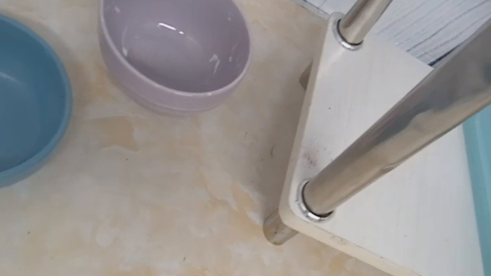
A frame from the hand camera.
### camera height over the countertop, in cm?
29.9

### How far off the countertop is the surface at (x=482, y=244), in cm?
6.5

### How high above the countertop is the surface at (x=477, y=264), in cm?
6.2

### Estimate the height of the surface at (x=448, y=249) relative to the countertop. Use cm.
6.2

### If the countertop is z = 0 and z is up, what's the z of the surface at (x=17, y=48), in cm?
2.9

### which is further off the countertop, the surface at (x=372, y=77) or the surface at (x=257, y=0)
surface at (x=372, y=77)

